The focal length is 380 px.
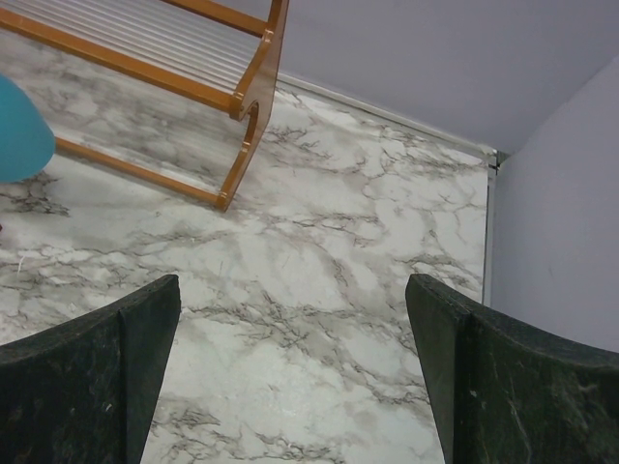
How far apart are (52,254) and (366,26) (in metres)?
0.51

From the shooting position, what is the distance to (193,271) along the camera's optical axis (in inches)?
18.47

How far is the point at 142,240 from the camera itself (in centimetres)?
47.3

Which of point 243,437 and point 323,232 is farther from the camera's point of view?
point 323,232

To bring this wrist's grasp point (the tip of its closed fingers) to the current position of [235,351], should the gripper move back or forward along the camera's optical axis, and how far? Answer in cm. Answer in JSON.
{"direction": "forward", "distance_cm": 29.0}

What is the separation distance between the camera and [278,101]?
0.62 metres

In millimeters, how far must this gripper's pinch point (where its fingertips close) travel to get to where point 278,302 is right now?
334

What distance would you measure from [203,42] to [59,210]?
0.888 feet

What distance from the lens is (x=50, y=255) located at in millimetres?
442

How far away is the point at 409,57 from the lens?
0.57 metres

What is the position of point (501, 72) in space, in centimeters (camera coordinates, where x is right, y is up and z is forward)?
(27.9, 23.8, 55.4)

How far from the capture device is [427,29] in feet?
1.74

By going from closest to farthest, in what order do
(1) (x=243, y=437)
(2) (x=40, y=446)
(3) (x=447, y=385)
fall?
(2) (x=40, y=446) → (3) (x=447, y=385) → (1) (x=243, y=437)

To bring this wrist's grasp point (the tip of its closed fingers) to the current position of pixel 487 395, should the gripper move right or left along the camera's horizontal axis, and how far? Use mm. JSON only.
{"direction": "right", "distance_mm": 47}

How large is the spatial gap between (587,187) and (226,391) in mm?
501

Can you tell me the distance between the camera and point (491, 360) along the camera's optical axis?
0.08 metres

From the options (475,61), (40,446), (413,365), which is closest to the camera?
(40,446)

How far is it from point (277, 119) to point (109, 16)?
25.4 centimetres

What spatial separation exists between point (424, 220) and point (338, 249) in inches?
5.83

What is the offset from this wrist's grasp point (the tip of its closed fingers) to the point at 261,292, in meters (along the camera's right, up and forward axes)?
(-0.055, -0.055, 0.326)

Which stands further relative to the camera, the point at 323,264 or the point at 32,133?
the point at 323,264

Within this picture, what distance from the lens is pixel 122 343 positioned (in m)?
0.10

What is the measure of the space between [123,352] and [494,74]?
0.62m

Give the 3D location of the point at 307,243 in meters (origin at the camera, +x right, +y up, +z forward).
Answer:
(-0.006, -0.013, 0.517)

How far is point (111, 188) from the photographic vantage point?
1.621ft

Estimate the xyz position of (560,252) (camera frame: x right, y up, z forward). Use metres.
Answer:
(0.318, -0.024, 0.482)
